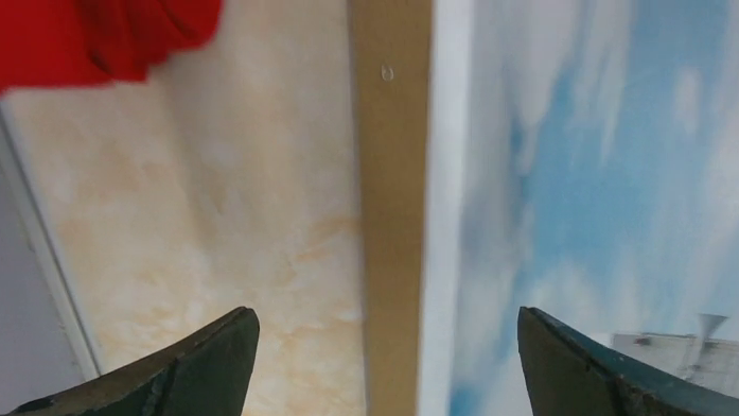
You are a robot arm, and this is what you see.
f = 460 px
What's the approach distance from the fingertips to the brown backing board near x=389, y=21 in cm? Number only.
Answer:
10.0
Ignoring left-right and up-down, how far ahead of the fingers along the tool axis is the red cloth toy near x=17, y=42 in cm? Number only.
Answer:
4.8
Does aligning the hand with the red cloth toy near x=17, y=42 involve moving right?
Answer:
No.
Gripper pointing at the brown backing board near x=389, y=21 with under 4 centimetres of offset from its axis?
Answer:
No.
